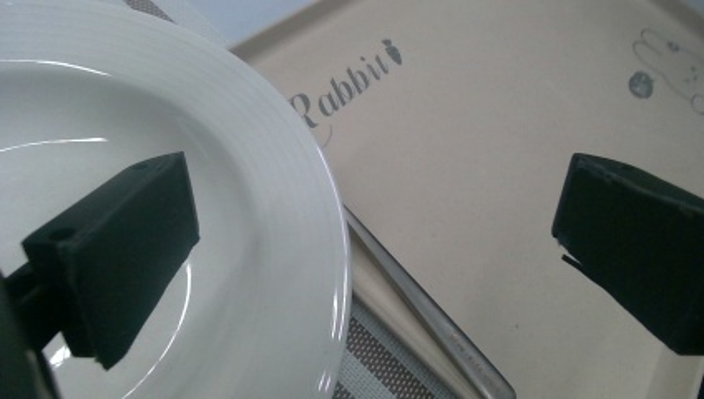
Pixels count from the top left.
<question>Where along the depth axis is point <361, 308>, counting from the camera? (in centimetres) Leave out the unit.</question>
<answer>15.7</answer>
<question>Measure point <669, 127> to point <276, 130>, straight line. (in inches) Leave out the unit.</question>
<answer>11.0</answer>
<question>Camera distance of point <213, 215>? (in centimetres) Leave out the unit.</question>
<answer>14.7</answer>
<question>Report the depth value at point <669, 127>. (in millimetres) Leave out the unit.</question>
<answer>252</answer>
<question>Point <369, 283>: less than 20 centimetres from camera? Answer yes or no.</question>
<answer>yes</answer>
